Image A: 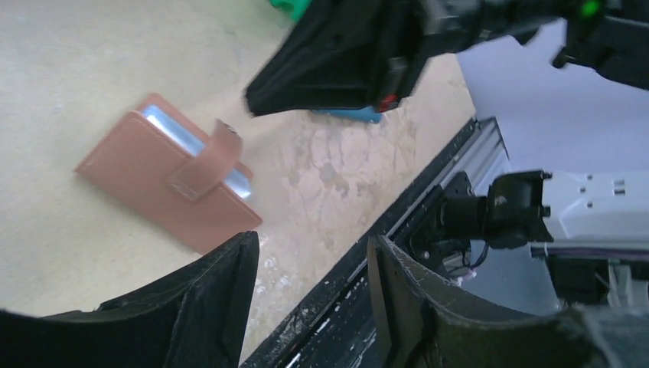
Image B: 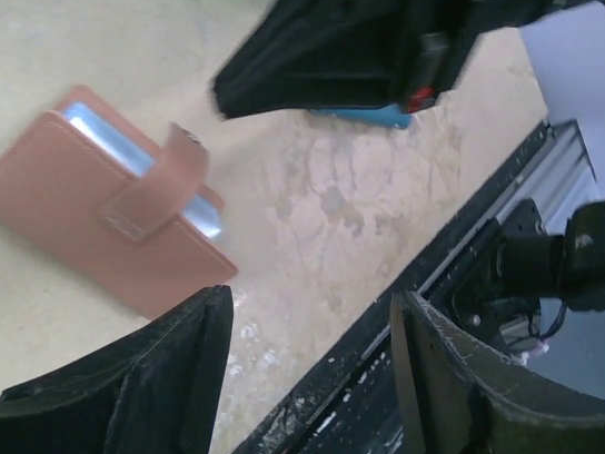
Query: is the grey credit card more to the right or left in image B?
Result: left
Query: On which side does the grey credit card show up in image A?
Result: left
